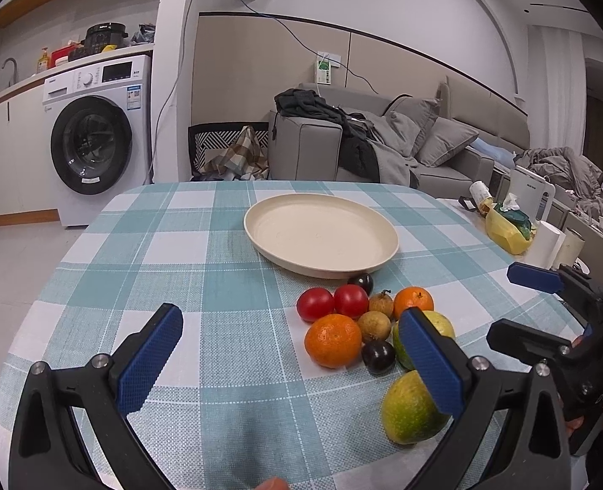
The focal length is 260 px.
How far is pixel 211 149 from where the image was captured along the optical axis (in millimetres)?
1505

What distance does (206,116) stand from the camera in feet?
4.683

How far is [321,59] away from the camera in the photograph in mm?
1362

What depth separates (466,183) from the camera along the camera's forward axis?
130.6 centimetres

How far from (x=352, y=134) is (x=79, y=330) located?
112.1cm

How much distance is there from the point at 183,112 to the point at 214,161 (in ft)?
1.434

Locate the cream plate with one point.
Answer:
(263, 241)

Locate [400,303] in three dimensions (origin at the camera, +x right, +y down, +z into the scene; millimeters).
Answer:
(89, 53, 218)

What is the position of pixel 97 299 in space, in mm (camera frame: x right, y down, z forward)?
(-201, 58, 196)

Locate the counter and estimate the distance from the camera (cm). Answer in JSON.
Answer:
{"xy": [213, 262], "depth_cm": 27.7}

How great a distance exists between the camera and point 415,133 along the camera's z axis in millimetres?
1274

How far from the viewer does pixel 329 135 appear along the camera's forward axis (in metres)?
0.966

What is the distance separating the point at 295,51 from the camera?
1.326 metres

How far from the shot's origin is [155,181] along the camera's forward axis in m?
1.077

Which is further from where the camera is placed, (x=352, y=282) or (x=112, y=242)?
(x=112, y=242)

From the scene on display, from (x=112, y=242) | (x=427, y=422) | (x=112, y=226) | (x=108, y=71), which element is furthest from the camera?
(x=108, y=71)

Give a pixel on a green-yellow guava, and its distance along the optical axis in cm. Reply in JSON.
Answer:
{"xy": [411, 410], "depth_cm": 10.9}

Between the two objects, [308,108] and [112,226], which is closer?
[112,226]

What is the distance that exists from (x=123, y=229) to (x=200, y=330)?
221 mm

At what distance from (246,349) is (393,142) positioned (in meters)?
1.311
